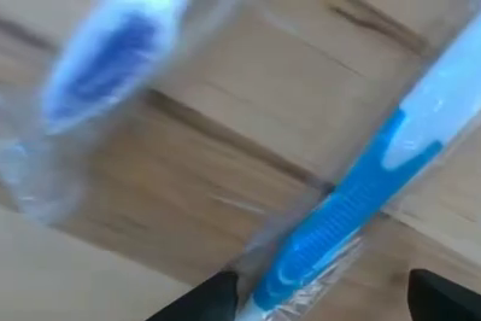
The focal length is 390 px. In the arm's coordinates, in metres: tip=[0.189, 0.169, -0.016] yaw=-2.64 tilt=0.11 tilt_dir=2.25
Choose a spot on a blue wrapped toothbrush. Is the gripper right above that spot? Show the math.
Blue wrapped toothbrush: at (350, 206)
Spot straight below the gripper: (330, 283)
Offset right in the image ~ 0.003 m
Offset up in the image ~ 0.026 m
Image right, in the arm's axes = (cos(yaw), sin(yaw)) = (cos(-2.64), sin(-2.64)) = (-0.877, -0.481)
Image up, in the arm's axes = (-sin(yaw), cos(yaw)) = (0.481, -0.877)
Move = offset right * image right + offset up * image up = 0.003 * (-0.877, -0.481) + 0.026 * (0.481, -0.877) = (0.010, -0.024) m
New position = tip + move = (0.189, 0.169) + (0.010, -0.024) = (0.199, 0.145) m
Distance to move = sqrt(0.010**2 + (-0.024)**2) = 0.026 m
Lined up (within 0.02 m)? 0.026 >= 0.02, so no
